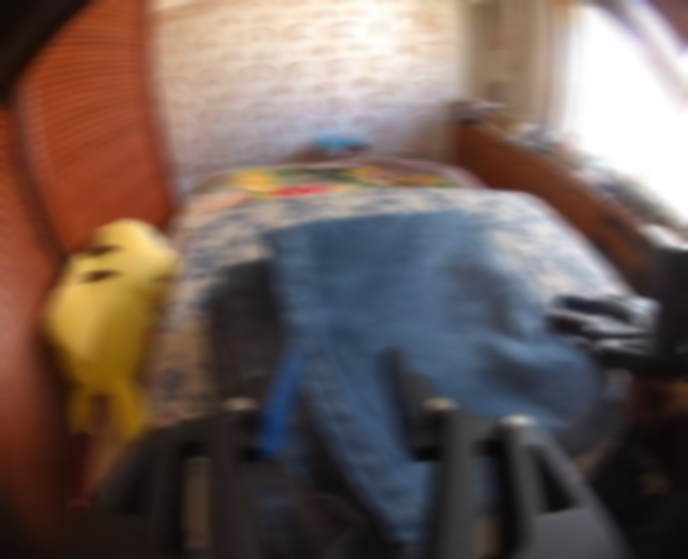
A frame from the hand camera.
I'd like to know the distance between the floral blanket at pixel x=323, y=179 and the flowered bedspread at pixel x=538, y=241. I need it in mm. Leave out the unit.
1013

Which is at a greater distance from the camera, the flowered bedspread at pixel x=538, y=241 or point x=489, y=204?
point x=489, y=204

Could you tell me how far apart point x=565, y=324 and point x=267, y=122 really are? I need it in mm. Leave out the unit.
2042

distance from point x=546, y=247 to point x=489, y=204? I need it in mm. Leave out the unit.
140

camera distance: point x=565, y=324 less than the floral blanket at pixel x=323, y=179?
Yes.

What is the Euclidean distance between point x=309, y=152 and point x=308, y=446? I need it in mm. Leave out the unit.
2075

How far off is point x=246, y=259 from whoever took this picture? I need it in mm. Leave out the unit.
293

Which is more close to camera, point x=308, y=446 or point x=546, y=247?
point x=308, y=446

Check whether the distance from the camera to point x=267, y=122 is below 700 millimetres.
No.

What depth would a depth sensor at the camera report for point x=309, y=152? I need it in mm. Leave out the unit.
1853

